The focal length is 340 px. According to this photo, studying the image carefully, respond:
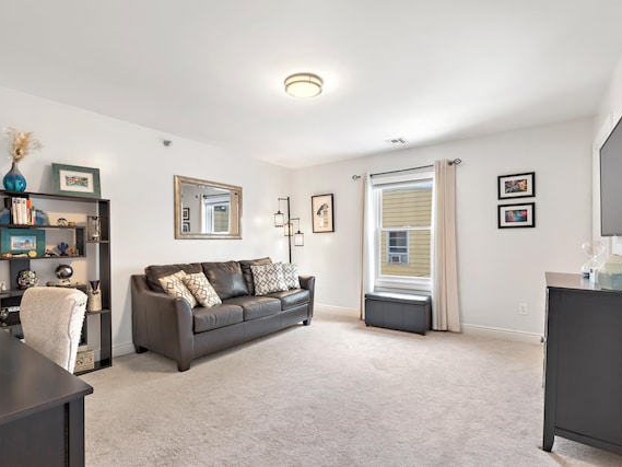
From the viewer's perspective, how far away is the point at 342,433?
83.6 inches

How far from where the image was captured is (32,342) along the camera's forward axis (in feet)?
5.64

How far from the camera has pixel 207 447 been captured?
1968mm

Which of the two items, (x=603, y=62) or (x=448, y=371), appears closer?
(x=603, y=62)

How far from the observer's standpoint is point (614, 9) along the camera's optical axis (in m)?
1.97

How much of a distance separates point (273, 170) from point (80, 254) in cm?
326

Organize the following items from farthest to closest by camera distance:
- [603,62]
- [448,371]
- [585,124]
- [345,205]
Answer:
[345,205]
[585,124]
[448,371]
[603,62]

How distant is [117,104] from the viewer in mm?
3167

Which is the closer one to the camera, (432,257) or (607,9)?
(607,9)

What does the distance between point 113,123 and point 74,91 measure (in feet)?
2.18

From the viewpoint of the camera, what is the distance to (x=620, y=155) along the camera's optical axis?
77.9 inches

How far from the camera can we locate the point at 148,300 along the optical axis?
3406mm

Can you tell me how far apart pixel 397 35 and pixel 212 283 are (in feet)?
10.6

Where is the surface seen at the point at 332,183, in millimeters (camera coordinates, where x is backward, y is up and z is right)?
(-5630, 840, 360)

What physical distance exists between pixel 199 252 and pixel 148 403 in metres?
2.24

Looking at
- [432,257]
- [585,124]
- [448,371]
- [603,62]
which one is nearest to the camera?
[603,62]

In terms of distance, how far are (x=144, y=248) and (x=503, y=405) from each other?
3722 millimetres

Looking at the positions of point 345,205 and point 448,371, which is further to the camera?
point 345,205

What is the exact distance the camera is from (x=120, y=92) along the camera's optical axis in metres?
2.91

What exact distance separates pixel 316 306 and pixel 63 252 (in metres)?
3.78

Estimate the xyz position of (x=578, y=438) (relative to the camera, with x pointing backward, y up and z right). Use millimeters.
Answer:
(-1920, -1143, 1496)

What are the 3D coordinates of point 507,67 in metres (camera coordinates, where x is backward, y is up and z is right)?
(-2.59, 1.26, 1.49)

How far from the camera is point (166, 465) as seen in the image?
1.81 meters
